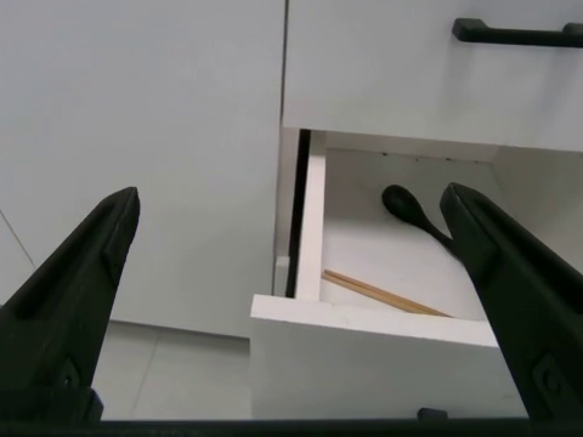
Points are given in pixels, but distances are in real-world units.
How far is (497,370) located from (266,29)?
31.8 centimetres

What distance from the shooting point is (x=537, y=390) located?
0.090 m

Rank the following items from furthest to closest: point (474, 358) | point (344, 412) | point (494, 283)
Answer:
point (344, 412) > point (474, 358) > point (494, 283)

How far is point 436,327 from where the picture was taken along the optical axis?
0.265 metres

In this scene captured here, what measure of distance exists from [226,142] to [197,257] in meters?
0.197

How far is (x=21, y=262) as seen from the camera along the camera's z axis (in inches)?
23.36

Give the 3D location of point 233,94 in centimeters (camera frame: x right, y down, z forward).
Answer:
(-5.7, -12.1, 38.8)

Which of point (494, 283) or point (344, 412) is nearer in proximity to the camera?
point (494, 283)

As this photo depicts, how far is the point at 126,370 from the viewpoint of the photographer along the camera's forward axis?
0.691 metres

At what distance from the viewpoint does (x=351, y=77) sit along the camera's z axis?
372 millimetres

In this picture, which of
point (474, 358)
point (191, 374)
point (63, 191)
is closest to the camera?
point (474, 358)

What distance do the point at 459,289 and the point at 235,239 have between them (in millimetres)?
286

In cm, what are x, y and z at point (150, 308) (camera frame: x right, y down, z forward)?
(-23.6, 15.1, 64.6)

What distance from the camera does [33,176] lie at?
0.474m

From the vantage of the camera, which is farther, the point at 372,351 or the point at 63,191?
the point at 63,191

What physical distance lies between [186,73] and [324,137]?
160 mm

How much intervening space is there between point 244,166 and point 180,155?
7.3 centimetres

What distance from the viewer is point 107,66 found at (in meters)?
0.374

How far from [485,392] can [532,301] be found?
0.805 feet

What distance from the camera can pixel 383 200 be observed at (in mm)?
588

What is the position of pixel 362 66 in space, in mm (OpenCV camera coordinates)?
(63, -137, 365)

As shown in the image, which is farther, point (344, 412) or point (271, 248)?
point (271, 248)

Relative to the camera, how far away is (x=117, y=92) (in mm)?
393
